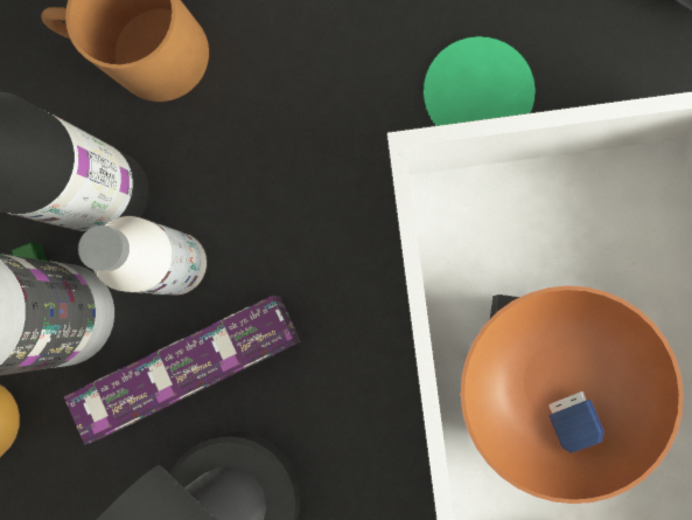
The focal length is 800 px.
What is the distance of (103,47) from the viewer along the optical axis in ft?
2.265

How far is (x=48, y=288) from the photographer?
0.592 meters

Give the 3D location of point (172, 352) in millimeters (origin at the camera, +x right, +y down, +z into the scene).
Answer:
(-141, 74, 658)

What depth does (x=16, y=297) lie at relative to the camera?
0.542 m

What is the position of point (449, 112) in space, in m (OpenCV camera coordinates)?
(0.090, -0.128, 0.684)

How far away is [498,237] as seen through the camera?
674mm

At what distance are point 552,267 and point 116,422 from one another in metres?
0.381

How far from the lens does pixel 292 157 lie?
69.9cm

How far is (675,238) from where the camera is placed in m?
0.659

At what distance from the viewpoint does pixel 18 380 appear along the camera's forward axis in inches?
27.89

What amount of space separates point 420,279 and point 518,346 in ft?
0.331

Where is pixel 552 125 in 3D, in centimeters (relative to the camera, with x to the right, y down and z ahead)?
(14.8, -9.6, 55.9)

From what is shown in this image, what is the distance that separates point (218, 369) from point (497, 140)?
0.941 ft

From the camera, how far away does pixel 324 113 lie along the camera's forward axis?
0.699 meters

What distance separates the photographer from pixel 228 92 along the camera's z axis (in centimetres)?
70.8

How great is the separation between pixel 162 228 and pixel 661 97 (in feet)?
1.245
